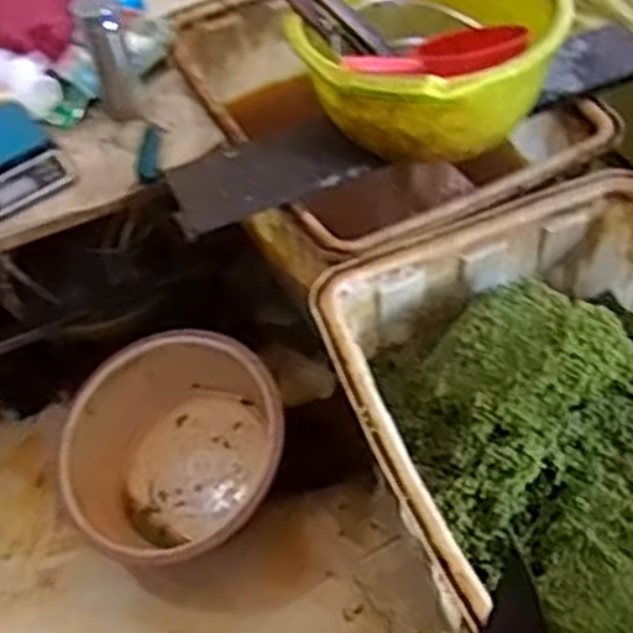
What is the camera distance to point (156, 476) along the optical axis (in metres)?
1.62

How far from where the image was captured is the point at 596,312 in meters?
1.24

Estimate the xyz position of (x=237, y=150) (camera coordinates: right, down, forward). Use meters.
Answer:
(-0.124, -0.263, 1.471)

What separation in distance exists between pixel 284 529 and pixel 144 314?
48.7 cm

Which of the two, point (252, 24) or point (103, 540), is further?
point (252, 24)

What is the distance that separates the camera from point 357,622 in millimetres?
1410

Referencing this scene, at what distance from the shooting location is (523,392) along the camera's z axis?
47.42 inches

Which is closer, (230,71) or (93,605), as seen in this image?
(93,605)

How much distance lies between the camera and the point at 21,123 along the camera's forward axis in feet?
5.21

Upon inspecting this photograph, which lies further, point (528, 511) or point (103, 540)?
point (103, 540)

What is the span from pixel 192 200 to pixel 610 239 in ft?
2.11

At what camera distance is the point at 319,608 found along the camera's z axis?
56.26 inches

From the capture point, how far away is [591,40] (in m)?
1.53

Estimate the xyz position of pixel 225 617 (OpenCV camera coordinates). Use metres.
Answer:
(-0.137, 0.457, 1.453)

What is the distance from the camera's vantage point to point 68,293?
1897 millimetres

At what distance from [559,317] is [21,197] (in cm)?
82.0

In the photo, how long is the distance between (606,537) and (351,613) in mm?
446

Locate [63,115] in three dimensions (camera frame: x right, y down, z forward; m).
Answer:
(-0.430, -0.342, 1.590)

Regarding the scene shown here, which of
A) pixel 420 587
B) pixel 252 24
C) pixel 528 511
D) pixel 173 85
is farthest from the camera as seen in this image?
pixel 252 24

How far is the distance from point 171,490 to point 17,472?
0.29m

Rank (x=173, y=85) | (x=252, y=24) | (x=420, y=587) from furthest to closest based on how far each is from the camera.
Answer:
(x=252, y=24)
(x=173, y=85)
(x=420, y=587)

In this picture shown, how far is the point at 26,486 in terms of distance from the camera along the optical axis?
64.09 inches

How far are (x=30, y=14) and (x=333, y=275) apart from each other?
0.80m
